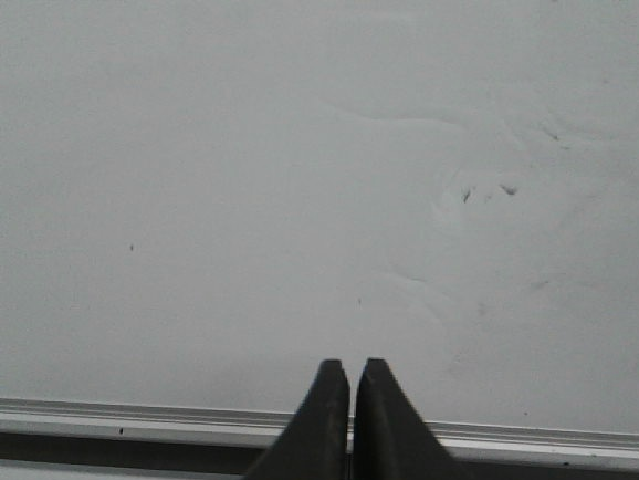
Prompt: To aim at the board at <278, 167>, where should the TCP go, across and up or down?
[1] 1.2 inches right and 0.8 inches up
[2] 1.2 inches left and 0.8 inches up
[3] 1.2 inches left and 0.8 inches down
[4] 1.2 inches right and 0.8 inches down
Response: [2]

Prompt: In the direction the gripper is pointing, how far off is the board at <278, 167>?
[1] 5.1 inches
[2] 2.4 inches
Response: [1]

